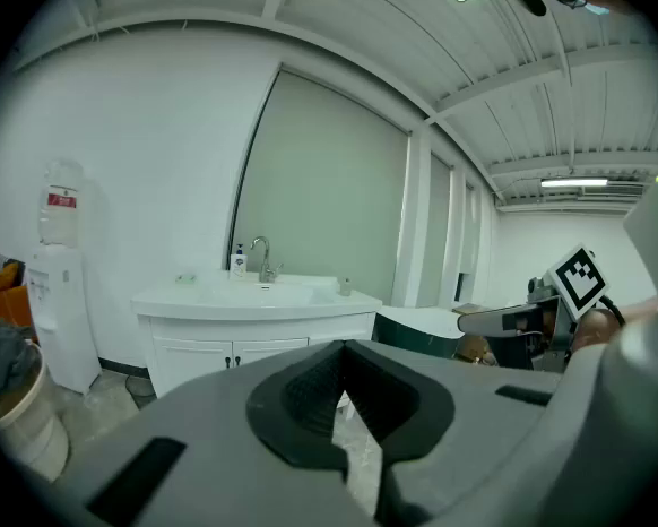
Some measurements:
Can you tell how far the surface at <368, 105> is from the camera (meters)? Tell me briefly. The depth is 1.35 meters.
Length of the straight line joining the surface at <378, 140> and the surface at <456, 270> (meters)? Tell me briefly. Looks like 2.02 meters.
Tell me the distance between the camera and the surface at <474, 167>. (Unit: meters) Tell me briefly. Somewhere near 2.15 meters.
Next, the distance between the surface at <381, 207> and the surface at <322, 307>. (Unit: meters) Tell me briefly. Just about 1.30 meters.
Roughly how far is the surface at <323, 191> from the surface at <368, 105> in the actual scene (meters)? Tell me briefly. ~1.15 meters
Estimate depth: the surface at <381, 207>. (Unit: meters) Tell me briefly. 1.60 meters or so.
Tell me how far into the scene the surface at <322, 307> sits, measured from the camera. (Unit: meters) Tell me briefly. I'd say 0.68 meters.
